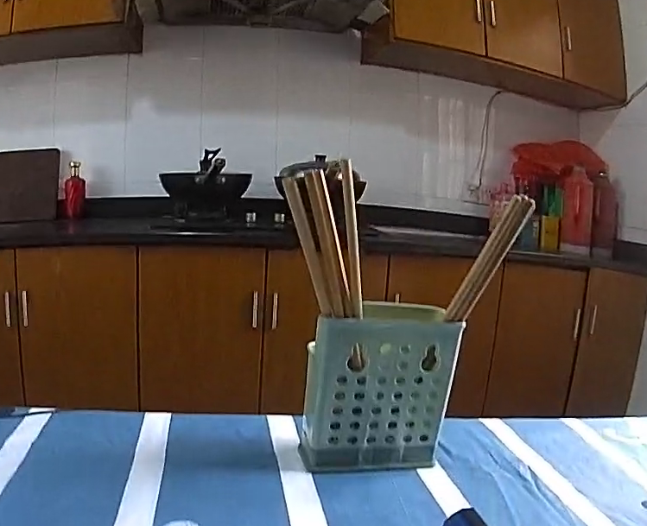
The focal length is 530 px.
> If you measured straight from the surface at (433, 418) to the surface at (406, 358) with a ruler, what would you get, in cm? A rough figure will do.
around 7 cm
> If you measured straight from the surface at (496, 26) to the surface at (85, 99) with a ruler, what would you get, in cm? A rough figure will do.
around 160 cm
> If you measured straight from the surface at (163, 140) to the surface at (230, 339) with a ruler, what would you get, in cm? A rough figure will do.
around 90 cm
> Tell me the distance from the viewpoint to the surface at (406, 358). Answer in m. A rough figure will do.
around 0.44 m
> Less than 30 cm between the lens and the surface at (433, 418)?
no
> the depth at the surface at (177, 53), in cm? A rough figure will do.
around 195 cm
